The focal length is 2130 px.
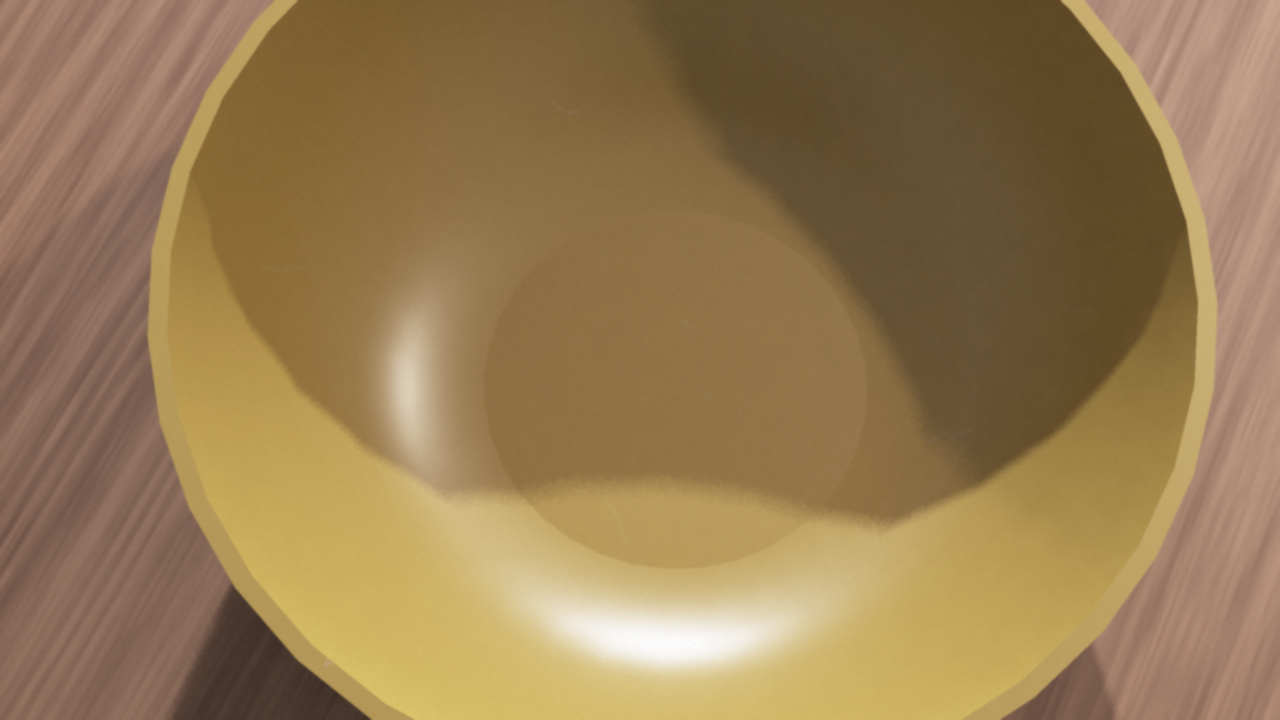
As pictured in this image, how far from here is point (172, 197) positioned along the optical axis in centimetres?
33.9

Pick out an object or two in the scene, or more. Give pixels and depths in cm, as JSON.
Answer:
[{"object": "bowl", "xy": [682, 350], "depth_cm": 38.1}]

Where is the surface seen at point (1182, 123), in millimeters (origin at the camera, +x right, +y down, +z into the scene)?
(103, -45, 403)

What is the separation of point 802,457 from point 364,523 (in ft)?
0.254

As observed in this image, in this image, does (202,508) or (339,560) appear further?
(339,560)

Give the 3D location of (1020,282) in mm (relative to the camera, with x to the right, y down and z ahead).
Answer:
(66, -14, 371)

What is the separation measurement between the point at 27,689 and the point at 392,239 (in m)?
0.099

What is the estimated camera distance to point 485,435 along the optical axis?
1.229 feet

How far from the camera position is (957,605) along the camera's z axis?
34.8 centimetres

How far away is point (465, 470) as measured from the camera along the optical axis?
371 mm

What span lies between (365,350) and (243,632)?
2.08 inches

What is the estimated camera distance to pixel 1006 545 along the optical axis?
351 millimetres

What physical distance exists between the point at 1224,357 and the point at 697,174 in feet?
0.333

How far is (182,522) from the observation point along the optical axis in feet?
1.222

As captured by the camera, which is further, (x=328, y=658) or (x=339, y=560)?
(x=339, y=560)

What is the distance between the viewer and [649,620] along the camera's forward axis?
0.361 meters

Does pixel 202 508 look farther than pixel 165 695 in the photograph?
No

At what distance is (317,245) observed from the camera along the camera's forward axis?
368 mm
